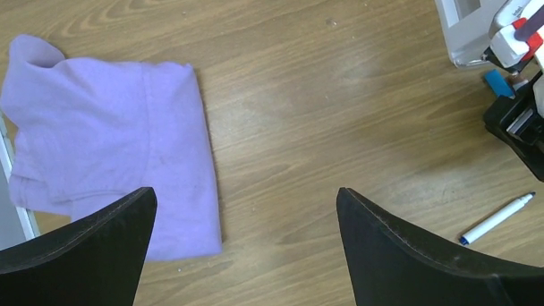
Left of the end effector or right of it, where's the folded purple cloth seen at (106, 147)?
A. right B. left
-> B. left
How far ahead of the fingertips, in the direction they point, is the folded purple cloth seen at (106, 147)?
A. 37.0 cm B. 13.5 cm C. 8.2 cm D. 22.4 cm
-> B. 13.5 cm
